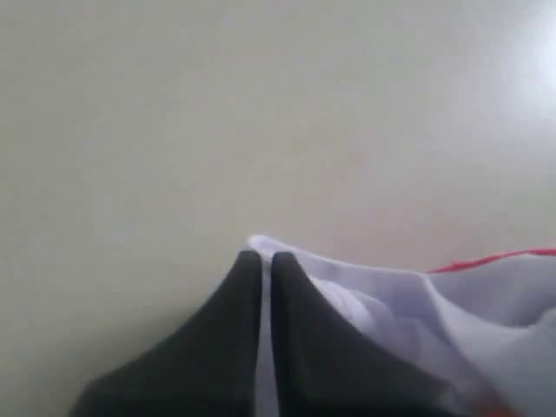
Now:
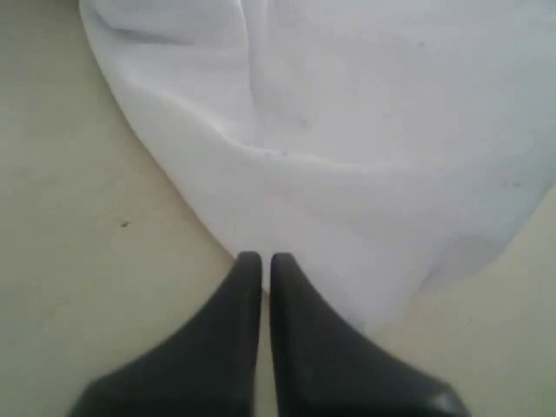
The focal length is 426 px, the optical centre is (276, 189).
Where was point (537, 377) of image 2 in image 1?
out of view
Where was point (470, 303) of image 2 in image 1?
out of view
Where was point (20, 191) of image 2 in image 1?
hidden
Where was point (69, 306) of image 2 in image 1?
out of view
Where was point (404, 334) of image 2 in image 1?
out of view
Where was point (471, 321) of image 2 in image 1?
out of view
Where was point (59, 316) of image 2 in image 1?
out of view
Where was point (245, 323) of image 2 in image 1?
on the gripper
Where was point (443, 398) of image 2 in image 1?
on the gripper
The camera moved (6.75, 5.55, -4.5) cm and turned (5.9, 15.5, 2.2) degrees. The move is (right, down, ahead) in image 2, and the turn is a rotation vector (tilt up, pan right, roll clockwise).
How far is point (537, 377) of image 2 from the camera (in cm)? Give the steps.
Match in image 1: out of view, so can't triangulate
Depth ≈ 33.3 cm
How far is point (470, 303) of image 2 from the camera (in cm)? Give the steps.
Match in image 1: out of view, so can't triangulate
Depth ≈ 32.5 cm
